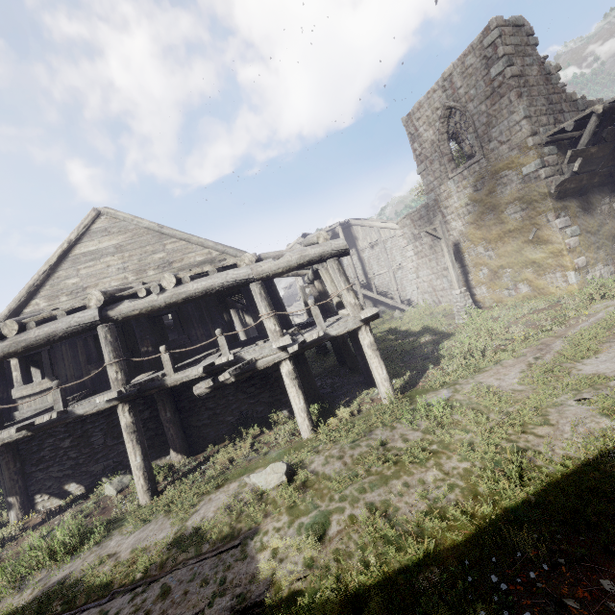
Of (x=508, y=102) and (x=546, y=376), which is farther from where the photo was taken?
(x=508, y=102)

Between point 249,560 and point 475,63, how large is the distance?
1835 centimetres

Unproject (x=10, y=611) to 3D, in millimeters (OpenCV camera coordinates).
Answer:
(-4866, 4976, 5031)

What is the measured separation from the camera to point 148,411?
9.96 meters

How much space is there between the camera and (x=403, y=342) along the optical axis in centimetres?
1572

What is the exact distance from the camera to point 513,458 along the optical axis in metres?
4.46

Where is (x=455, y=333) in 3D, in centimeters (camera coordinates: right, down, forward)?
(699, 125, 1458)

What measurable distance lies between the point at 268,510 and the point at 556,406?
18.1ft

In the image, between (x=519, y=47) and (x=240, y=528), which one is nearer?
(x=240, y=528)

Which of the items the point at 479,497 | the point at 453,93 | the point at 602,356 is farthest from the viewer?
the point at 453,93

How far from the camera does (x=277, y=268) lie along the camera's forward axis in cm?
882

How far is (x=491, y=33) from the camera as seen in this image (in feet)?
40.0

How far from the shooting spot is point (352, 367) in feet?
43.6

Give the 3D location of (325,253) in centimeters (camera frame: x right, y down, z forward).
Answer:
(52, -159, 902)

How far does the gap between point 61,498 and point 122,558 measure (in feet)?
20.6

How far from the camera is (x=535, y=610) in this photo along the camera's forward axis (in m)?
2.86

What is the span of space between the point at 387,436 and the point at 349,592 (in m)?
3.37

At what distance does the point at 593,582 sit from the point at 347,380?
10.0m

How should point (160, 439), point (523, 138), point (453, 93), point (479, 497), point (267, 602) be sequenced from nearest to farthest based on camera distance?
point (267, 602)
point (479, 497)
point (160, 439)
point (523, 138)
point (453, 93)

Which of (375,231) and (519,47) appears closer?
(519,47)

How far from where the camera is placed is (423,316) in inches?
818

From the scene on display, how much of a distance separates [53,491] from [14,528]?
3.57 ft

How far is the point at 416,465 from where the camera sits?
211 inches
